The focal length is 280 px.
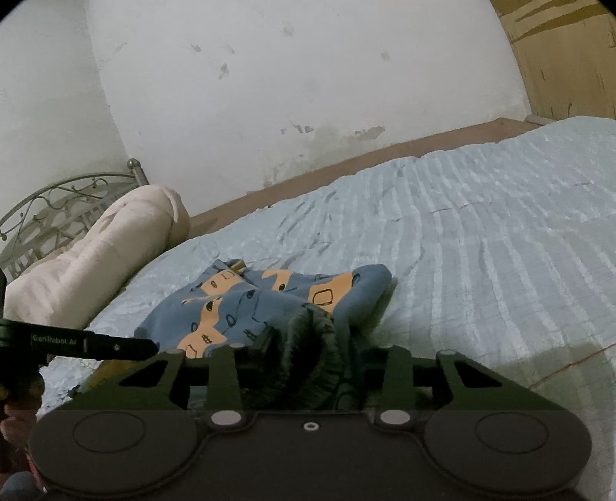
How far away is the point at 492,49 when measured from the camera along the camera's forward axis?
2.603 feet

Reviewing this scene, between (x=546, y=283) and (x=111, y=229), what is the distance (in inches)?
34.78

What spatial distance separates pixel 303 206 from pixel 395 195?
18.7 centimetres

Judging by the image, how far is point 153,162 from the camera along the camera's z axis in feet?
5.30

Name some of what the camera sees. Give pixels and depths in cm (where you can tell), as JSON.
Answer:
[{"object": "pants", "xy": [246, 305], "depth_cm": 16.9}, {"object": "rolled cream blanket", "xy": [96, 262], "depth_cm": 54.9}, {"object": "metal headboard", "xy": [50, 204]}, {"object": "white wall", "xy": [269, 96], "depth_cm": 122.8}]

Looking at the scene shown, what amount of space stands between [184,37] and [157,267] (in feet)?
4.69

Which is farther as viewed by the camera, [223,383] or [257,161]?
[257,161]

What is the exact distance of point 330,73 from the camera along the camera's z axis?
109.8cm

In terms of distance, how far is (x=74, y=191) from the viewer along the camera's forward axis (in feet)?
3.96

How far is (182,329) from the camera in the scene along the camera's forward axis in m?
0.18

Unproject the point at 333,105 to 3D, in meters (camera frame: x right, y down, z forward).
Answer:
(0.105, -0.734, 1.176)

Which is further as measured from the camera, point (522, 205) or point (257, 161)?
point (257, 161)

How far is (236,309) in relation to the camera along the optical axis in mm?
172

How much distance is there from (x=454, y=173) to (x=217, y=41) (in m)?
1.48

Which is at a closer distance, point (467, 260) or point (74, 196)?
point (467, 260)

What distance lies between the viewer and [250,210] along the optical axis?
1.06 m

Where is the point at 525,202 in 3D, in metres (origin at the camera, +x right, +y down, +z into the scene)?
(0.197, -0.057, 0.206)

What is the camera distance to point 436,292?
162 millimetres
